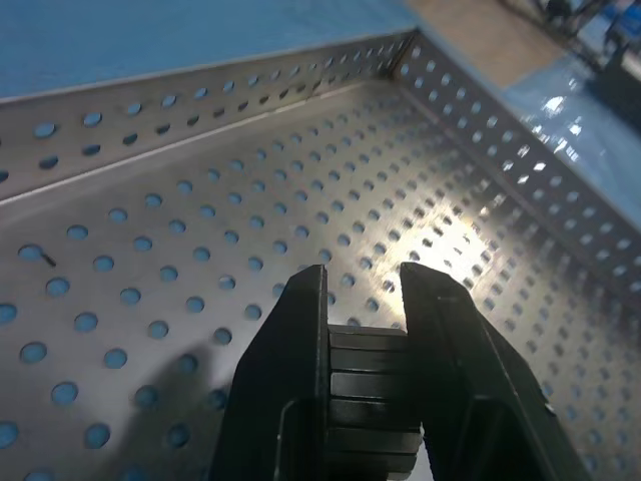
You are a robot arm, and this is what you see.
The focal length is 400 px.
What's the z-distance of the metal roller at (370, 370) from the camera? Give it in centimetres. Somewhere near 8.4 cm.
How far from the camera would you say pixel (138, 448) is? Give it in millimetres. The camera is 103 mm from pixel (138, 448).
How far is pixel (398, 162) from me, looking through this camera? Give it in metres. I'd estimate 0.233 m.
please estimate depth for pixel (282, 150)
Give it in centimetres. Maybe 19.3 cm.
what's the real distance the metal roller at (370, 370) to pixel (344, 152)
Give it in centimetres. Around 15.1 cm.
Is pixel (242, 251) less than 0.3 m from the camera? yes
